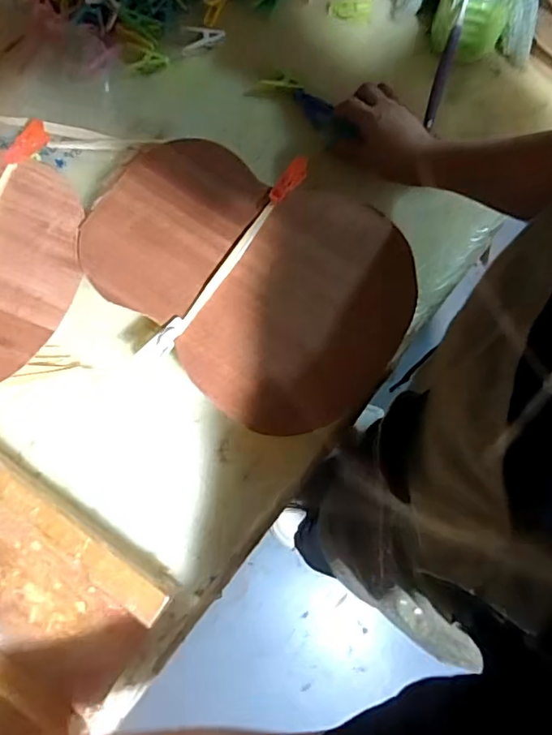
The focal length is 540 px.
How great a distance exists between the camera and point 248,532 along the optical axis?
0.54 meters

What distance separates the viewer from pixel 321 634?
1252mm

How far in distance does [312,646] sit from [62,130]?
1.15m

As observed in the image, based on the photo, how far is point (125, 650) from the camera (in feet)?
1.65

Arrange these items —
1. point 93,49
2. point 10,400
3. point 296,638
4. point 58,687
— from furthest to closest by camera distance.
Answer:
1. point 296,638
2. point 93,49
3. point 10,400
4. point 58,687

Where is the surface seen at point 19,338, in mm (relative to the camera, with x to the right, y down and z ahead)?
(-248, -28, 527)

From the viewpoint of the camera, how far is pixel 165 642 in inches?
20.29

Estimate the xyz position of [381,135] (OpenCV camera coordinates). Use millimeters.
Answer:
(113, -249, 583)

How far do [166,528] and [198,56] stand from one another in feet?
1.81

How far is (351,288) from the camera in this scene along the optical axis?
53.5 cm

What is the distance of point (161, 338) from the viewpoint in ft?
1.67

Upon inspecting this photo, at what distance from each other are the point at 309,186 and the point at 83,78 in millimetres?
298

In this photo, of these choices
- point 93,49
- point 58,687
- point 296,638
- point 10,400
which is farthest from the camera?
point 296,638

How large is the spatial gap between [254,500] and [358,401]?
14.4 cm

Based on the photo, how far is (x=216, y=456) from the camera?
1.782 feet

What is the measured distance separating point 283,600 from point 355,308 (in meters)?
0.96

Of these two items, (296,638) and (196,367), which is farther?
(296,638)

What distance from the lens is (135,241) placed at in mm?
539

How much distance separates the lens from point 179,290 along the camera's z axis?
20.73 inches

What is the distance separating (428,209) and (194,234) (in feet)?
0.94

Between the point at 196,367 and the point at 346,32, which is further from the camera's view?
the point at 346,32

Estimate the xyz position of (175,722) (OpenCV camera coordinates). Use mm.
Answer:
(-203, 719, 1103)

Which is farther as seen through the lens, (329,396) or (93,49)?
(93,49)
